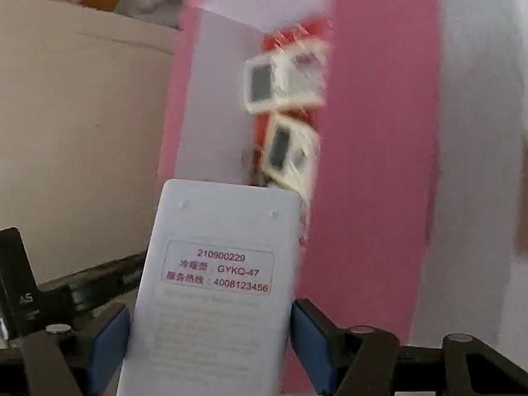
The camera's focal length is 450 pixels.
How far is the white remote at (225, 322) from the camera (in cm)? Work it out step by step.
Physical span: about 4.6 cm
Opposite edges: (135, 309), (287, 331)
Span in pixels = sqrt((287 - 135)^2 + (331 - 309)^2) = 154 px
Distance from the camera = focal length * physical span / span in pixels = 450 * 4.6 / 154 = 13.4 cm
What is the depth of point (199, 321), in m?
0.13
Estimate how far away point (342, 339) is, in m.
0.10
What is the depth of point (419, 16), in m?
0.25
